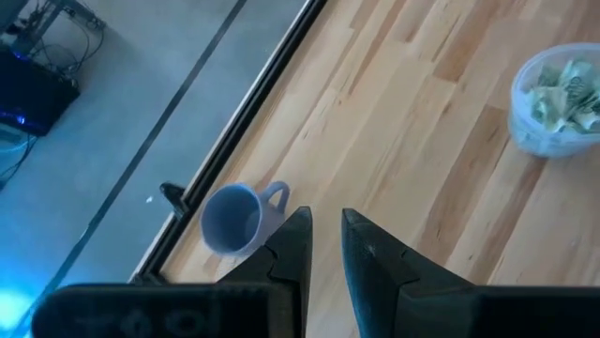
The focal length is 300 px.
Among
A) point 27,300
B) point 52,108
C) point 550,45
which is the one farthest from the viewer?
point 52,108

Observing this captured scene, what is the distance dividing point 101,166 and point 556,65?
2408mm

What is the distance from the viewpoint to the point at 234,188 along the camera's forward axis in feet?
1.26

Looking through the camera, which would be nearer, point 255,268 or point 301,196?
point 255,268

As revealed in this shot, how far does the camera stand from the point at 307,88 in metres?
0.51

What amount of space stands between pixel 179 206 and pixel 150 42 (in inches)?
92.69

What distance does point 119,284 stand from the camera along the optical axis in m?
0.04

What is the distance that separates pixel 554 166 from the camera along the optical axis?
0.35 meters

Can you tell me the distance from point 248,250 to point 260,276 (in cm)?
30.6

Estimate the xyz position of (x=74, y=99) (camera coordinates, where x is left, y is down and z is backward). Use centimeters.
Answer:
(181.9, -57.5, -240.2)

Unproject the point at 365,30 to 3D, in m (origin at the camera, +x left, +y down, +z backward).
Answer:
(-0.105, -0.236, -0.505)

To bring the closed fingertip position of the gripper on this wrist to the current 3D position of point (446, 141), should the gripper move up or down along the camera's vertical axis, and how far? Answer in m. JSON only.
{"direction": "up", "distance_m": 0.060}

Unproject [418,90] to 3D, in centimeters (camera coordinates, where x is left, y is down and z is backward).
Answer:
(-16.8, -11.7, -43.7)

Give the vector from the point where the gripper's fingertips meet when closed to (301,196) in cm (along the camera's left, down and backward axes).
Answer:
(1.1, 1.7, -33.8)

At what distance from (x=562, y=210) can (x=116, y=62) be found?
113.60 inches

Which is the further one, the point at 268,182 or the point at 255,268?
the point at 268,182

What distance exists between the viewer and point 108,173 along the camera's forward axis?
2030mm

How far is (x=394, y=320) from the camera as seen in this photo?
6.2 centimetres

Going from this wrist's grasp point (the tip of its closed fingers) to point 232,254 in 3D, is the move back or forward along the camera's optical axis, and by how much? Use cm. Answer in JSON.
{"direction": "forward", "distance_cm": 24.1}

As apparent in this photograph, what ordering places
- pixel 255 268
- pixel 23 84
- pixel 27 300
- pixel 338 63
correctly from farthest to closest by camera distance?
pixel 23 84, pixel 27 300, pixel 338 63, pixel 255 268

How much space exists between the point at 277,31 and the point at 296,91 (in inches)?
62.78

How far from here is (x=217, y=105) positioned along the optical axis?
1883mm

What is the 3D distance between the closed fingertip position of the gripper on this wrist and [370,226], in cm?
2.3

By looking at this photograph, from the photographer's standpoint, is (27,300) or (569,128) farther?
(27,300)

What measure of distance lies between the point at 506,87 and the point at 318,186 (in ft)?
0.93

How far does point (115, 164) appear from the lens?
80.01 inches

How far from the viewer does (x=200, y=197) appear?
51.0 centimetres
